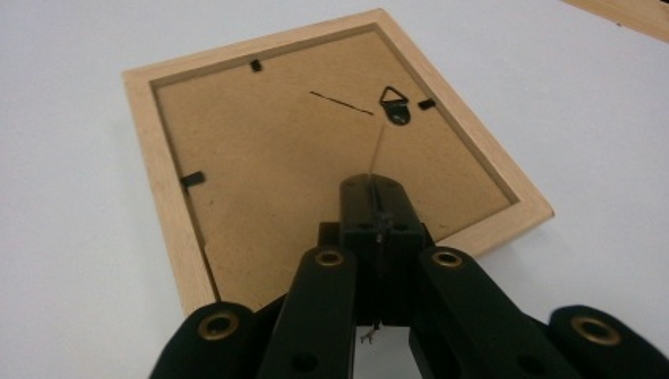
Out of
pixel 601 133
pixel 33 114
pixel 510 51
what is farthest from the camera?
pixel 510 51

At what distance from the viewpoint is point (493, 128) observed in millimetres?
172

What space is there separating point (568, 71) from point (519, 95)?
0.042 m

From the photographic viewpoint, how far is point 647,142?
0.577 ft

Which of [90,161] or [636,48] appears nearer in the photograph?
[90,161]

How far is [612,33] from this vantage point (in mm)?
221

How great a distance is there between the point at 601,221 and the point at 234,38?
8.00 inches

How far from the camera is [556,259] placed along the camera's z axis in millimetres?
140

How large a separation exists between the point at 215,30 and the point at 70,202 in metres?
0.116

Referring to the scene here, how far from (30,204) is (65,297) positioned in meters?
0.044

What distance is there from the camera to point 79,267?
125 millimetres

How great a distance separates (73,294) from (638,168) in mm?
250

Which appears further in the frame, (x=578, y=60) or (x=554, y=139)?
(x=578, y=60)

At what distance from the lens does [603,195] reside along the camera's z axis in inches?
6.21

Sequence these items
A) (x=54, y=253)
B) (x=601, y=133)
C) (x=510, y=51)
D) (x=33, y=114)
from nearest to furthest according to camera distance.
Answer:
(x=54, y=253) → (x=33, y=114) → (x=601, y=133) → (x=510, y=51)

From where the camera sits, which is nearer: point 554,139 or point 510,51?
point 554,139

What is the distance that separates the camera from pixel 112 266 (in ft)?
0.413

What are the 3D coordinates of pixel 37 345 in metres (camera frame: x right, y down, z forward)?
(-0.098, 0.051, 0.112)

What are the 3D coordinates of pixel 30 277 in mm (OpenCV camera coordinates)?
(-109, 32, 122)

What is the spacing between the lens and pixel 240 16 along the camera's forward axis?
0.654 feet

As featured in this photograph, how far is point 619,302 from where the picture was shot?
133 millimetres

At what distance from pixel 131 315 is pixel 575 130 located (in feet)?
0.710

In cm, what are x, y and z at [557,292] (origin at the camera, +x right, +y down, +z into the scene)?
(8.7, 4.1, 13.3)
